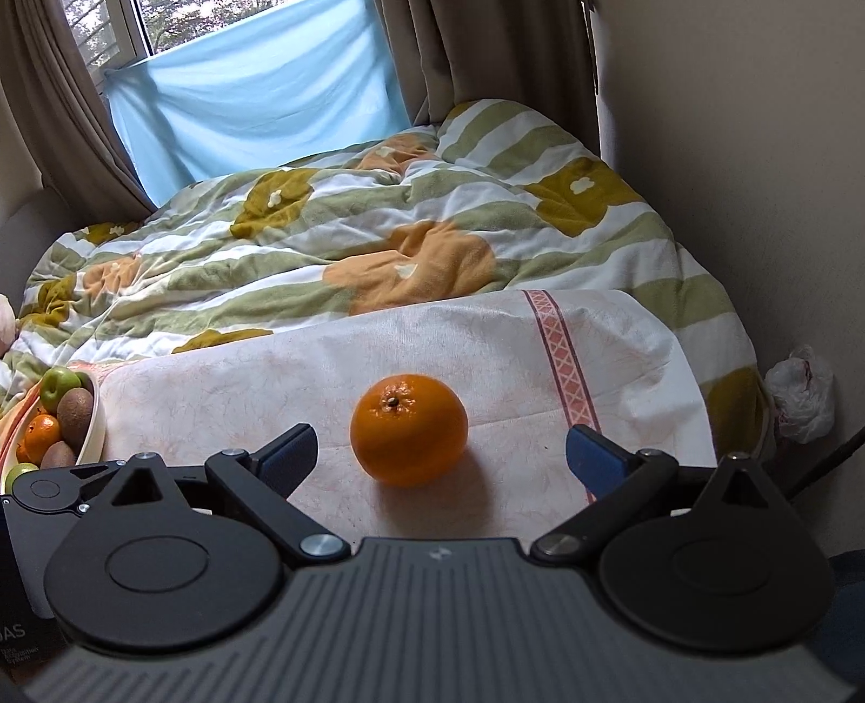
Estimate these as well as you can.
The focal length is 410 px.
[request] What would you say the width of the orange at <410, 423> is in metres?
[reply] 0.060
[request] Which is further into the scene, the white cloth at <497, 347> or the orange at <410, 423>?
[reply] white cloth
